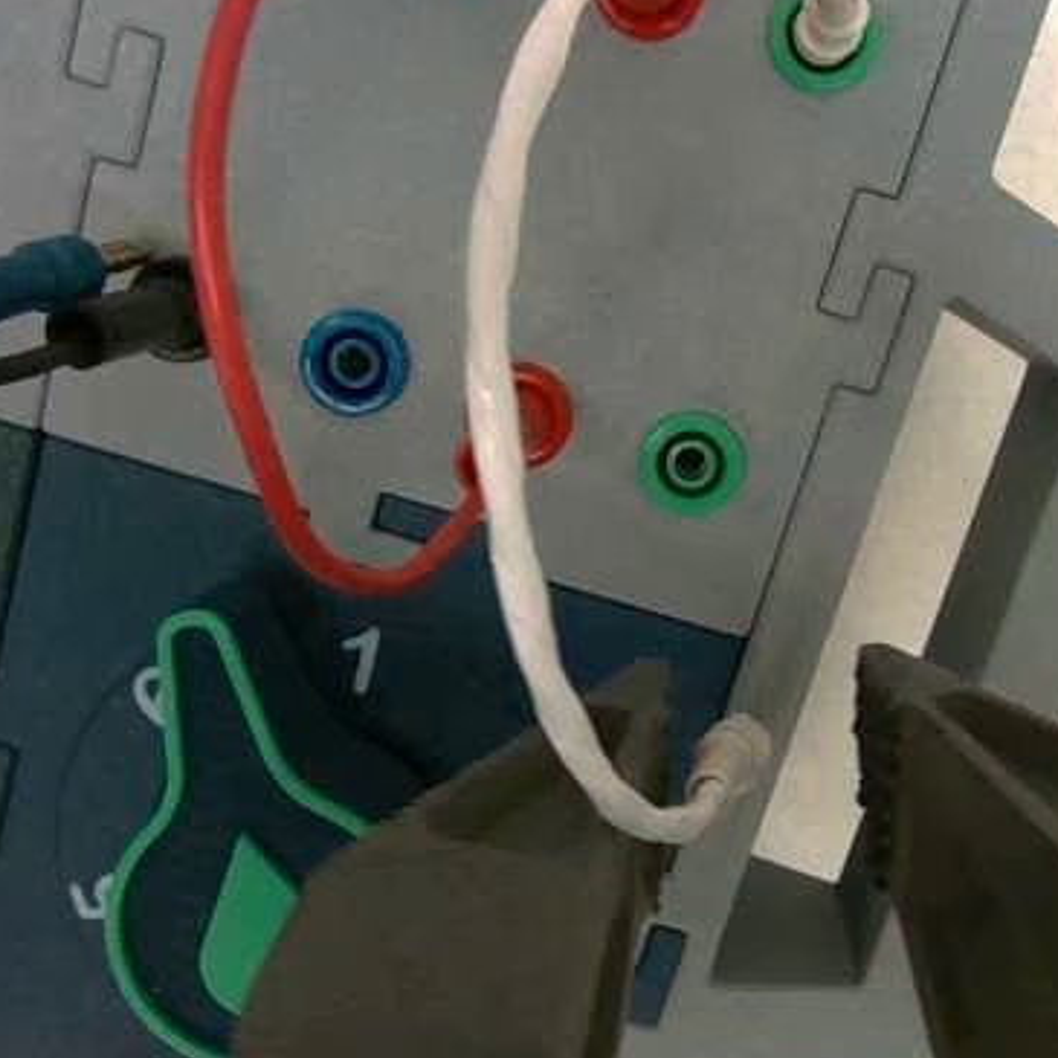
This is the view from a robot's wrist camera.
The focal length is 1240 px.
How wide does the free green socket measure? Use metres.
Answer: approximately 0.014 m
